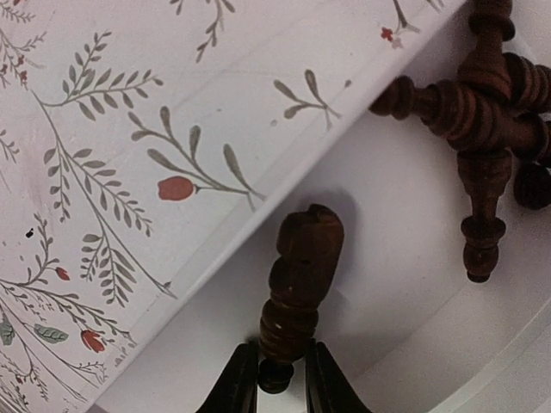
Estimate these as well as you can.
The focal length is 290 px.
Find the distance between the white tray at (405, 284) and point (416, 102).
5.7 centimeters
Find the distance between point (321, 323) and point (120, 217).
7.3 centimeters
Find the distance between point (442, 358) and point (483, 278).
4.5 centimeters
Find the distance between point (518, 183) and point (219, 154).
9.9 centimeters
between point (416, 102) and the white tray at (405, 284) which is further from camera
the white tray at (405, 284)
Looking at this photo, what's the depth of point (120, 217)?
8.2 centimeters
